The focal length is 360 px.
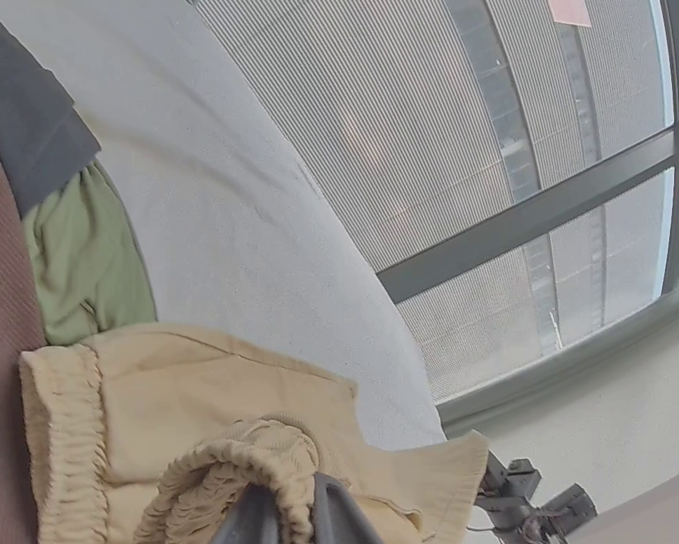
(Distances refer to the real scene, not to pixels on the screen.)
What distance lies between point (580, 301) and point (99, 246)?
2155 millimetres

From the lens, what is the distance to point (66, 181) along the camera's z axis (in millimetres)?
166

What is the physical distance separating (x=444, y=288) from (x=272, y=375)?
4.450ft

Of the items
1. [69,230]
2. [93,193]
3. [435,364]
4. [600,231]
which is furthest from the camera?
[435,364]

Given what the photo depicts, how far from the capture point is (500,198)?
1.48m

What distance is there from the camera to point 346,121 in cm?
118.7

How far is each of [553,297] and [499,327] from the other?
0.32 metres

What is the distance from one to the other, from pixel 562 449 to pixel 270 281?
6.879 feet

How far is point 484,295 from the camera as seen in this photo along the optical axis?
1658 millimetres

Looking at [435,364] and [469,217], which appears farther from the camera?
[435,364]

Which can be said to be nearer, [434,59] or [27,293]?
[27,293]

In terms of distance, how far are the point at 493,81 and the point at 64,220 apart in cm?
139.0

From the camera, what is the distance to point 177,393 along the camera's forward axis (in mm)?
203

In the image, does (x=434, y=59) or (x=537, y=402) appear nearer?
(x=434, y=59)

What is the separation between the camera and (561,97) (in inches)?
48.53

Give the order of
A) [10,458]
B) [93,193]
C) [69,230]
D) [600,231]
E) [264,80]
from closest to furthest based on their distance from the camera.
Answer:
1. [10,458]
2. [69,230]
3. [93,193]
4. [264,80]
5. [600,231]

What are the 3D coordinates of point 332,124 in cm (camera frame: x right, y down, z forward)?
(-1.8, -49.6, 118.7)

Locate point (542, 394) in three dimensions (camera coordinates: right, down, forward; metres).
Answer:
(1.214, 0.698, 1.968)

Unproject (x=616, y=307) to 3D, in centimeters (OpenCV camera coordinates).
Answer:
(161.5, 18.7, 186.6)

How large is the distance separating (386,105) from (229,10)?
1.893 feet

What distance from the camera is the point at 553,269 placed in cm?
162.4

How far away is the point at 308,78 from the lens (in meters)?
1.08

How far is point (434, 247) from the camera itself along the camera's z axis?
1.59 metres
